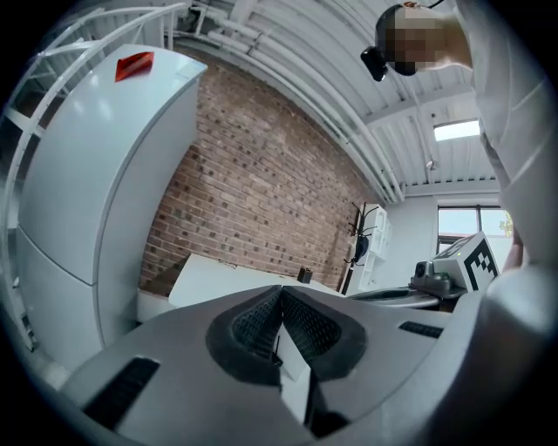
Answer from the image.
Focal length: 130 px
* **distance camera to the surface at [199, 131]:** 30.8 inches.
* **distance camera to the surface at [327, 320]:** 2.2 inches.
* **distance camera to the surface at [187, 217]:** 31.0 inches.
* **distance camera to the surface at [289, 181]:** 47.7 inches.
